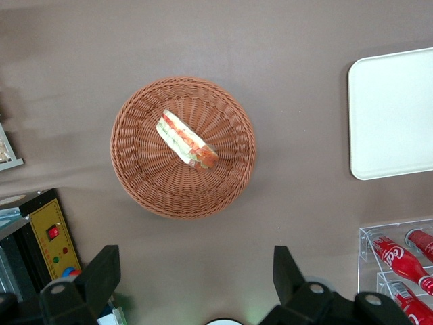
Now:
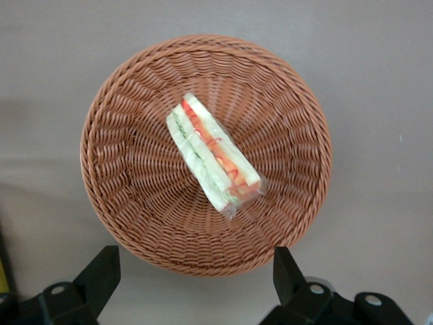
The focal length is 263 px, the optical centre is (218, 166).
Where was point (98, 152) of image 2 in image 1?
[120, 153]
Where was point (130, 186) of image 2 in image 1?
[142, 172]
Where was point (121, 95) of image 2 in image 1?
[128, 118]
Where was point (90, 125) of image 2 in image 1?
[114, 137]
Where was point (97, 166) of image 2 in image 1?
[121, 161]
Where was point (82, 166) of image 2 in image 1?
[113, 162]
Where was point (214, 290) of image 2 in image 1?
[209, 236]
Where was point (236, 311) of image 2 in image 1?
[227, 249]
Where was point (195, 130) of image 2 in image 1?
[171, 128]
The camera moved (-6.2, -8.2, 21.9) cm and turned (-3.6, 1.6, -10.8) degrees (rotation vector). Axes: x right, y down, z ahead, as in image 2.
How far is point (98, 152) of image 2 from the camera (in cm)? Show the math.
Same point in image 1: (120, 153)
Lens distortion: small
With the camera's turn undone = (120, 153) rotated by (3.6, -1.6, 10.8) degrees = (117, 117)
Disparity in y = 117 - 152 = -35 px
Pixels from centre = 117 - 166 = -49 px
Depth = (focal length * move down - pixels from centre * move ahead) / disparity = (263 * (-8.2) - (-49) * 21.9) / (-35) = (-2156.6 - (-1073.1)) / (-35) = -1083.5 / (-35) = 31.0 cm
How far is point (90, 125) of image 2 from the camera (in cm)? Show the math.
Same point in image 1: (114, 137)
Lens distortion: small
With the camera's turn undone = (114, 137) rotated by (3.6, -1.6, 10.8) degrees = (113, 100)
Disparity in y = 100 - 125 = -25 px
Pixels from centre = 100 - 166 = -66 px
Depth = (focal length * move down - pixels from centre * move ahead) / disparity = (263 * (-8.2) - (-66) * 21.9) / (-25) = (-2156.6 - (-1445.4)) / (-25) = -711.2 / (-25) = 28.4 cm
